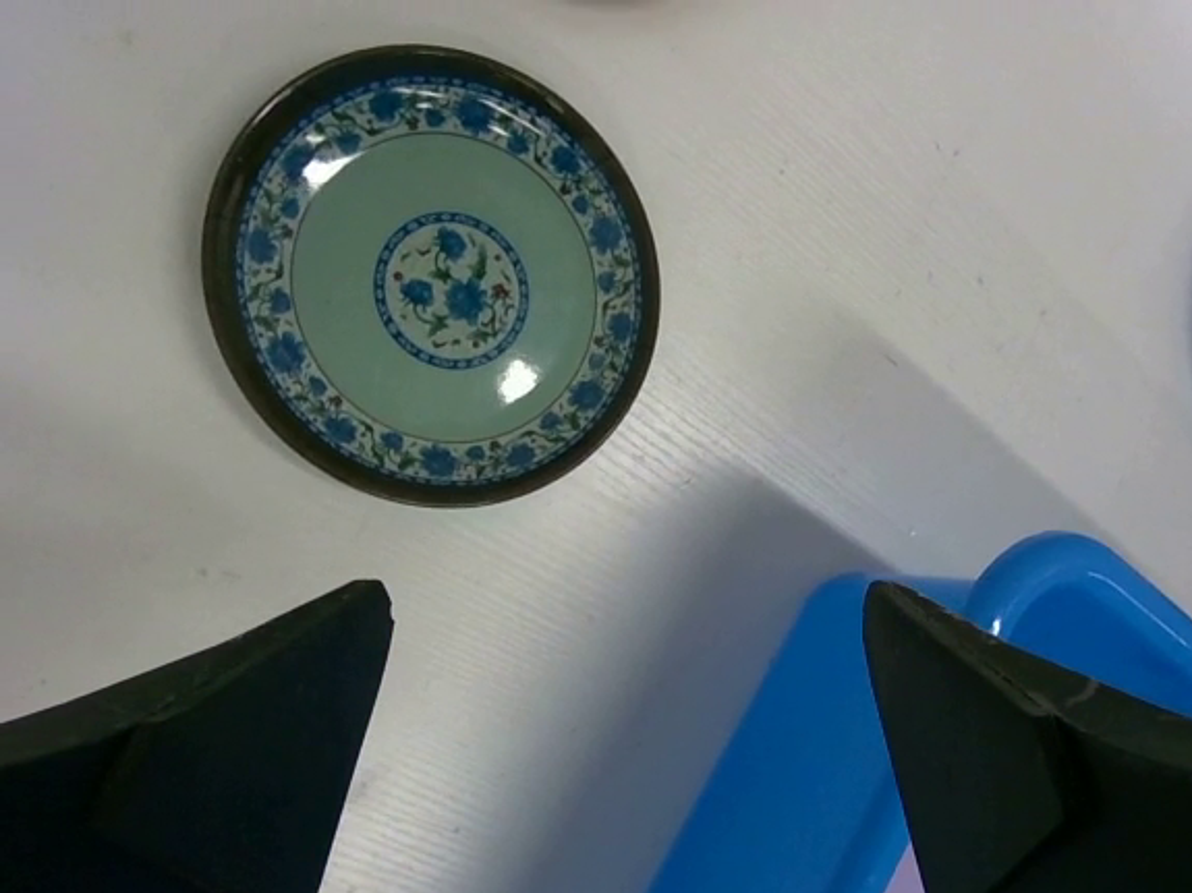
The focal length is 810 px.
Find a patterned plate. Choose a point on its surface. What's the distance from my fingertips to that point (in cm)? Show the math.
Where the fingertips would meet: at (636, 597), depth ≈ 14.9 cm
Patterned plate: at (430, 270), depth ≈ 27.9 cm
Forward = object depth - fingertip depth = 27.9 - 14.9 = 13.0 cm
Right of the fingertips ≈ -7.7 cm
Down from the fingertips ≈ -9.9 cm
Straight-line distance = √(forward² + right² + down²) = √(13.0² + (-7.7)² + (-9.9)²) = 18.1 cm
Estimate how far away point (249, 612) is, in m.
0.271
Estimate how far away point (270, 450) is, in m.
0.268
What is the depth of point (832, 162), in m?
0.345
